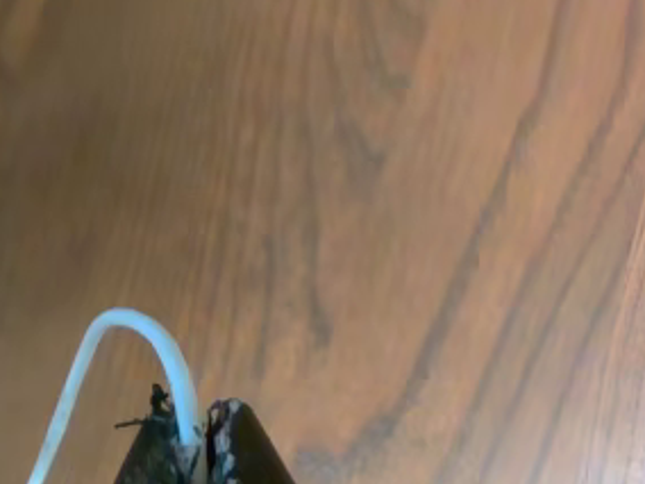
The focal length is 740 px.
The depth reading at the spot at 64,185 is 32.5 centimetres.
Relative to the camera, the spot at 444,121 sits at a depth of 32.0 centimetres.
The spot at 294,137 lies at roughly 32.2 centimetres from the camera.
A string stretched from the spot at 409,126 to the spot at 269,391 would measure 12.5 centimetres.
